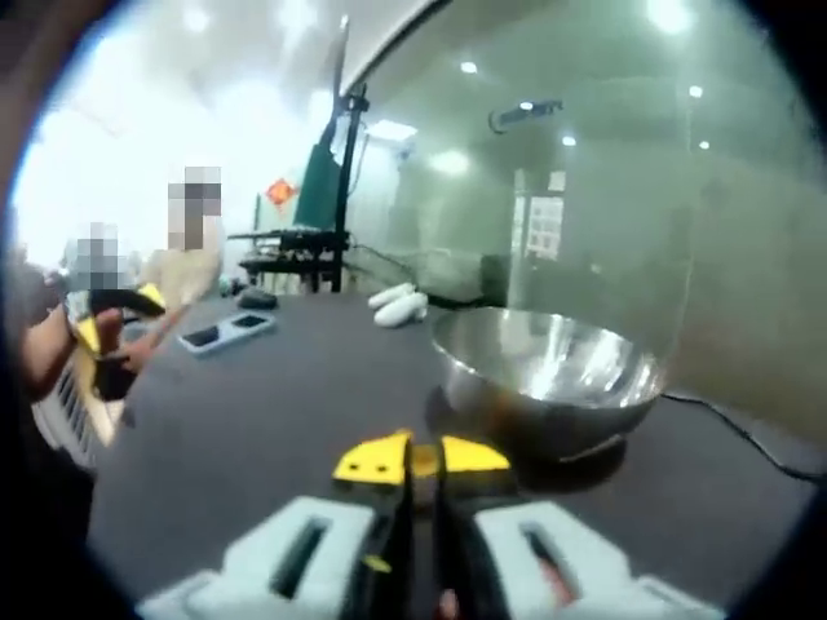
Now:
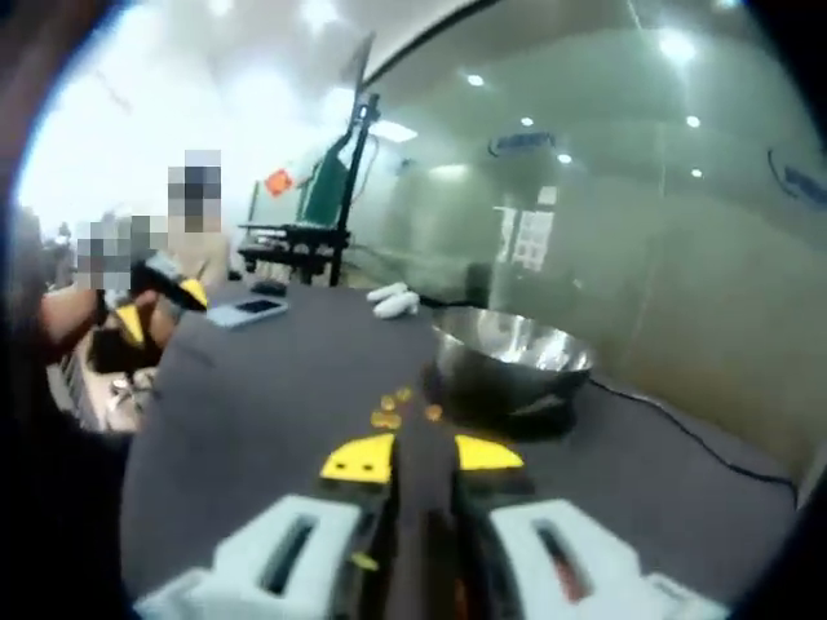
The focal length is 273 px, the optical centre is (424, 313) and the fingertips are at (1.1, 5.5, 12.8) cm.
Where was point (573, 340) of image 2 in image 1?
[623, 342]
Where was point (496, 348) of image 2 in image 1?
[527, 357]
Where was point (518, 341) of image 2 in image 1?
[557, 348]
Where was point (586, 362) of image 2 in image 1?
[649, 374]
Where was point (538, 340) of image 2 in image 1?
[582, 345]
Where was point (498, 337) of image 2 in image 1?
[528, 344]
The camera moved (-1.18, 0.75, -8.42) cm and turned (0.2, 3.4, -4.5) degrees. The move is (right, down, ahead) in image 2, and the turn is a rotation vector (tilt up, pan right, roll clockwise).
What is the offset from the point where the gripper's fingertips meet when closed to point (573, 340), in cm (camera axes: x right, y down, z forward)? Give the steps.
Match in image 1: (623, 342)
Lens distortion: too large to triangulate
Estimated depth: about 31.8 cm
Right of the camera: about 19.4 cm
Down from the camera: about 3.6 cm
Offset = (right, down, depth) - fingertips = (19.4, 3.6, 31.8) - (1.1, 5.5, 12.8) = (18.3, -1.9, 19.0) cm
Between the fingers? no
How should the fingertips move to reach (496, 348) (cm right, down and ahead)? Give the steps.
Match in image 1: (527, 357)
Lens distortion: too large to triangulate
Estimated depth: about 35.2 cm
Right of the camera: about 9.6 cm
Down from the camera: about 4.7 cm
Offset = (right, down, depth) - fingertips = (9.6, 4.7, 35.2) - (1.1, 5.5, 12.8) = (8.5, -0.8, 22.4) cm
Between the fingers? no
